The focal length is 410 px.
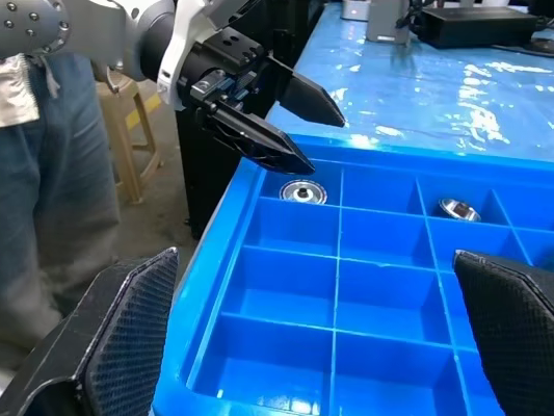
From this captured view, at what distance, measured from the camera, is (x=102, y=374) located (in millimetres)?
60

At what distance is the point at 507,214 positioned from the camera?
0.30 metres

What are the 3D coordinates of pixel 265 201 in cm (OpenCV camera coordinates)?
(-0.8, -0.4, 27.1)

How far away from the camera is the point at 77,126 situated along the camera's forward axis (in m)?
0.59

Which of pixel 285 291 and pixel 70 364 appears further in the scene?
pixel 285 291

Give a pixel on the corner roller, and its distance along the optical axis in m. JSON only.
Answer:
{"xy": [301, 193], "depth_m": 0.294}

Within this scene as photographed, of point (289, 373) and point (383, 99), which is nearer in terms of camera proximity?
point (289, 373)

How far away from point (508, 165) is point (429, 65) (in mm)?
490

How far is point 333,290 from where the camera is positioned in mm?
243

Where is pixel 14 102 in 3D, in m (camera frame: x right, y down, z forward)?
(-0.289, -0.116, 0.443)

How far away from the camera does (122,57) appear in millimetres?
287

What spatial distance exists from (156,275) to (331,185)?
23.4cm

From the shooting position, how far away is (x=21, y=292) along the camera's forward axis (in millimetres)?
601

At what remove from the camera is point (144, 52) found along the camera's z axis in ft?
0.92

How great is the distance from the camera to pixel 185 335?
6.72 inches

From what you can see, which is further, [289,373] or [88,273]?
[88,273]

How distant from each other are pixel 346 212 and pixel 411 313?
0.240ft
